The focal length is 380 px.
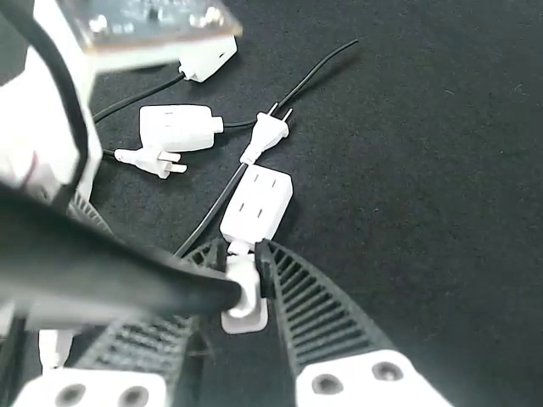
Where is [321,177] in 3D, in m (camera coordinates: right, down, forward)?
(0.037, -0.013, 0.255)

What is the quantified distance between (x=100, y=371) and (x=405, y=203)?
20.4 centimetres

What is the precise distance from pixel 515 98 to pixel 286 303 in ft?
0.847

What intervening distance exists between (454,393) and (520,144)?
0.164m

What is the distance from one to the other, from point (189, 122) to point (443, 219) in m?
0.175

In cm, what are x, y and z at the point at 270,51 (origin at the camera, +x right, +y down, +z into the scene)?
(0.3, -12.2, 32.2)

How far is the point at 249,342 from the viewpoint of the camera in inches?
8.18

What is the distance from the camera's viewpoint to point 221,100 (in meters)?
0.299

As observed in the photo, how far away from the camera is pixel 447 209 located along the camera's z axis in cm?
23.5

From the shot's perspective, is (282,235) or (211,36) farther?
(282,235)

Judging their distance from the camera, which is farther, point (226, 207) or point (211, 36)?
point (226, 207)

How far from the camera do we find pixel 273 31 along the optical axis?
335 millimetres

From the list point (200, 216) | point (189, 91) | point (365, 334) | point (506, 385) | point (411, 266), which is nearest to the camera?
point (365, 334)

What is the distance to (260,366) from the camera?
0.201 meters

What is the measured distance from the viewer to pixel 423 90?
0.931ft

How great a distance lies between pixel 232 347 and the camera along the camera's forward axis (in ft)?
0.681

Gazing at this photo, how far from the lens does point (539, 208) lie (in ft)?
0.752
